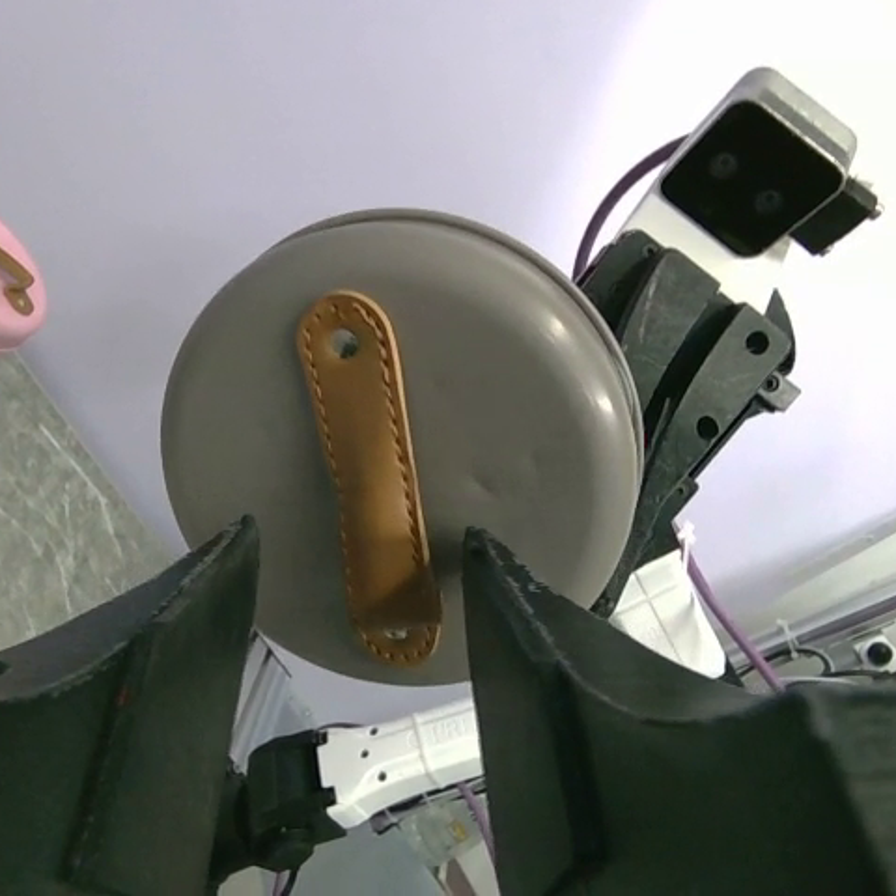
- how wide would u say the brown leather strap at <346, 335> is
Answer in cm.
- Around 1.6 cm.
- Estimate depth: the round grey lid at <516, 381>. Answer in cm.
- Around 14.2 cm.
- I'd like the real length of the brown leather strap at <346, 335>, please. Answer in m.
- Around 0.076 m.
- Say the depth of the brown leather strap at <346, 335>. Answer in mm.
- Around 139 mm.
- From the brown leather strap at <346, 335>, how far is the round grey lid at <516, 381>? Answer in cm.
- Around 3.4 cm.
